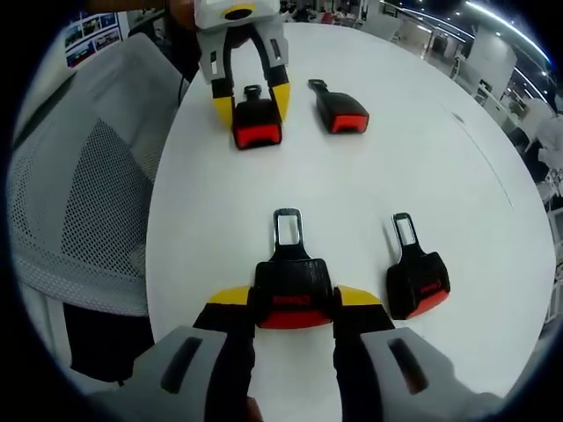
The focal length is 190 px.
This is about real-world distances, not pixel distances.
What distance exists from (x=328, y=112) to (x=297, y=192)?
10.9 centimetres

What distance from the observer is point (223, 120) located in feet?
0.620

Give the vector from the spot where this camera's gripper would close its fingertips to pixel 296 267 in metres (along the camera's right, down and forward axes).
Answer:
(0.003, -0.023, 0.000)

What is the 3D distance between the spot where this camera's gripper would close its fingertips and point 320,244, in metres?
0.049

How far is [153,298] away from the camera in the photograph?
0.120 meters

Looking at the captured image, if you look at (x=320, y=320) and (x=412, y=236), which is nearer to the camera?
(x=320, y=320)

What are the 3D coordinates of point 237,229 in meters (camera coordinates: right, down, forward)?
(-0.043, 0.015, 0.155)

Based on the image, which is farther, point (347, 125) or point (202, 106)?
point (202, 106)

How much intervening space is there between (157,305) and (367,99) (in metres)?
0.427

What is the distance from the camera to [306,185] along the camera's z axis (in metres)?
0.179

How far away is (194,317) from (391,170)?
0.250 metres

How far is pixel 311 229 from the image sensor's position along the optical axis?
15.7 centimetres

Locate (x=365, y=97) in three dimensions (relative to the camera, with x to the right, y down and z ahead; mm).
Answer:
(152, -223, 289)

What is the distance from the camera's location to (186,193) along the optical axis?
0.172 m

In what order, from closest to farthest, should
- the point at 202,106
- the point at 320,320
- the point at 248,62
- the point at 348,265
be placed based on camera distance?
the point at 320,320 → the point at 348,265 → the point at 202,106 → the point at 248,62

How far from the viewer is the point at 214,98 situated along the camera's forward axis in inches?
6.45

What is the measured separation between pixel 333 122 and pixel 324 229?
5.00 inches

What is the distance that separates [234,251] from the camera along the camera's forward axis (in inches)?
5.75

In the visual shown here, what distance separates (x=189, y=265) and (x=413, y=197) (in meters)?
0.237

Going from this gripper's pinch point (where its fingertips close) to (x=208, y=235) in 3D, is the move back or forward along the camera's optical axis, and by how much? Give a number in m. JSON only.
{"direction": "forward", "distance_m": 0.026}

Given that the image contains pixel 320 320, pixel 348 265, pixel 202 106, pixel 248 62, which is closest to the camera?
pixel 320 320

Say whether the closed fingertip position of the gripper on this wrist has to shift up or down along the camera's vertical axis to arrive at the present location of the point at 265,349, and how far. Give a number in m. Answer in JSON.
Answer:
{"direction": "down", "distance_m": 0.038}

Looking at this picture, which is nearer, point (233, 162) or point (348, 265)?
point (348, 265)

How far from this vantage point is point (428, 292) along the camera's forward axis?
4.03 inches

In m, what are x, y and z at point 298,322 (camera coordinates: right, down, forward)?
(0.008, 0.072, 0.107)

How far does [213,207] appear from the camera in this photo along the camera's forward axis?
0.165 m
